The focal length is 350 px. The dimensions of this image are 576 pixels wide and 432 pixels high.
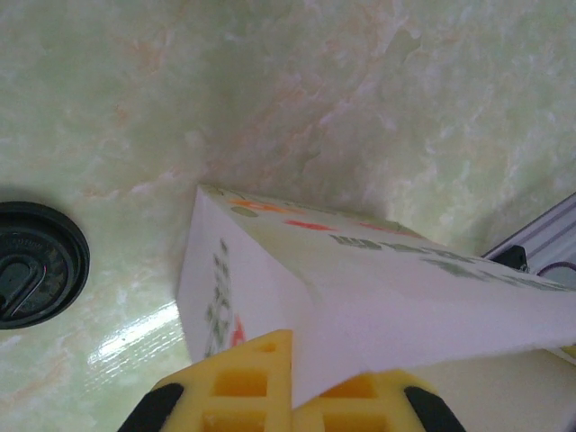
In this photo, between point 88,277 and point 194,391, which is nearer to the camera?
point 194,391

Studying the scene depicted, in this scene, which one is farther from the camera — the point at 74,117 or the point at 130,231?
the point at 130,231

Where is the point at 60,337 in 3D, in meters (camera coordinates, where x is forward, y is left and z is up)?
(0.282, 0.183, -0.098)

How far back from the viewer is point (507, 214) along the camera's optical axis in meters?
0.465

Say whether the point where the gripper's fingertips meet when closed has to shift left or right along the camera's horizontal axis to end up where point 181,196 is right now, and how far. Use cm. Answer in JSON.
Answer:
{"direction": "left", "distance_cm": 9.1}

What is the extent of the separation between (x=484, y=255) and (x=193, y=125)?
1.305ft

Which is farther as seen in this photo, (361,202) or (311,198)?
(361,202)

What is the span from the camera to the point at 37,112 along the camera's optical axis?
24.8cm

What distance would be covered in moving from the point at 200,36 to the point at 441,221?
326 millimetres

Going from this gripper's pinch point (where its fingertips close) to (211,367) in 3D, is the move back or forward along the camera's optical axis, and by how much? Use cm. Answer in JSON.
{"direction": "back", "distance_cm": 2.5}

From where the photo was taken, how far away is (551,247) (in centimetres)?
51.8

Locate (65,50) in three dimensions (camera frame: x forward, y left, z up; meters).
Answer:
(0.248, 0.158, 0.117)

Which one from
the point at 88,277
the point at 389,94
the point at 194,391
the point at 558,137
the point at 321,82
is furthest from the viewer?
the point at 558,137

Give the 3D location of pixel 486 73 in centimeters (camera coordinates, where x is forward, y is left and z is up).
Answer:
(40.4, -22.9, 16.4)

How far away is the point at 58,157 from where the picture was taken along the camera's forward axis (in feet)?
0.848

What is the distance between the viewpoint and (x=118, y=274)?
0.952 feet

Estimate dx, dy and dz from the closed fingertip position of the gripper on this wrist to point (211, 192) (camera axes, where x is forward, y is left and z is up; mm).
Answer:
(171, 58, 48)

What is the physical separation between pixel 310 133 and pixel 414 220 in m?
0.164

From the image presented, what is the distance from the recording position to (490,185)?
0.442 m

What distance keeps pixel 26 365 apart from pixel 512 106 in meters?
0.566

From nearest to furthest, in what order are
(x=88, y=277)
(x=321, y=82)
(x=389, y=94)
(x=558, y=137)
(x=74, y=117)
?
(x=74, y=117)
(x=88, y=277)
(x=321, y=82)
(x=389, y=94)
(x=558, y=137)

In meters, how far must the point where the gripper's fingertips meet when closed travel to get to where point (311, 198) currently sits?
0.256

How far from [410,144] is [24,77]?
344mm

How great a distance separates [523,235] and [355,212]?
0.924 feet

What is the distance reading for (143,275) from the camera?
298mm

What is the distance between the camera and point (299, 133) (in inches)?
12.93

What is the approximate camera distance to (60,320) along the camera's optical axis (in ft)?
0.917
